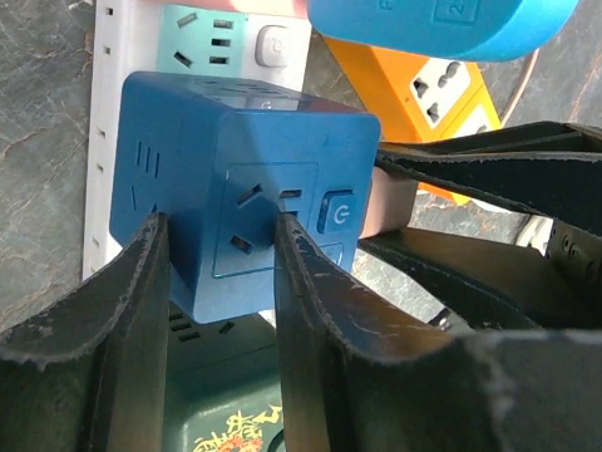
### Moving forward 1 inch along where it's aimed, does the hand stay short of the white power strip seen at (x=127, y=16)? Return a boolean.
True

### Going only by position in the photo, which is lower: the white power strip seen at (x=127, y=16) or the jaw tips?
The jaw tips

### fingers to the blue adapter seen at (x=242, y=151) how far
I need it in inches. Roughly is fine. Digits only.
1

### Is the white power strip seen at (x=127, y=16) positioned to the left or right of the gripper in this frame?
left

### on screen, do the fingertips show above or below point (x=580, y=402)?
Above

